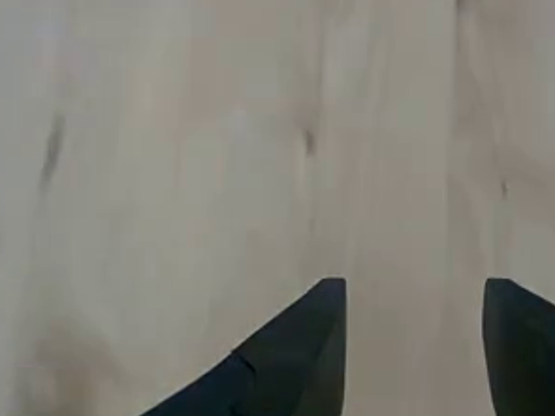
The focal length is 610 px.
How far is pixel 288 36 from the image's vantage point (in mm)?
212

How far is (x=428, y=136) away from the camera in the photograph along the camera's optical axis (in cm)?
20.6

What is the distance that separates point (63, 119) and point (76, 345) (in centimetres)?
7.4

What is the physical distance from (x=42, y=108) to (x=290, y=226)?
92 mm

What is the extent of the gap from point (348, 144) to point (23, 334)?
12.2 centimetres

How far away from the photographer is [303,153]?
20.7cm

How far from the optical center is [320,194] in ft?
0.67

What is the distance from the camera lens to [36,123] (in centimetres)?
21.2

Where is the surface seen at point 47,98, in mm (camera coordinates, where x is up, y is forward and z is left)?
(37, 212, 76)

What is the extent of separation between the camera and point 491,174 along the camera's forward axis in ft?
0.67

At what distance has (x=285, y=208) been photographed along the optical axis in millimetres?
205

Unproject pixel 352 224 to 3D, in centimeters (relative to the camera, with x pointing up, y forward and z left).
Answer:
(-0.6, 20.4, -2.6)

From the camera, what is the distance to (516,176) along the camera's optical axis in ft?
0.67

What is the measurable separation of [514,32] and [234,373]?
0.18 m

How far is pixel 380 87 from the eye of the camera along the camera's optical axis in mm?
209

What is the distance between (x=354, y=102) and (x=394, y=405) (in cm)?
10.2

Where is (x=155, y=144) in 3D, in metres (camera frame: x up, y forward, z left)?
(0.021, 0.209, 0.040)

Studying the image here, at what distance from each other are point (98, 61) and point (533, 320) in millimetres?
175
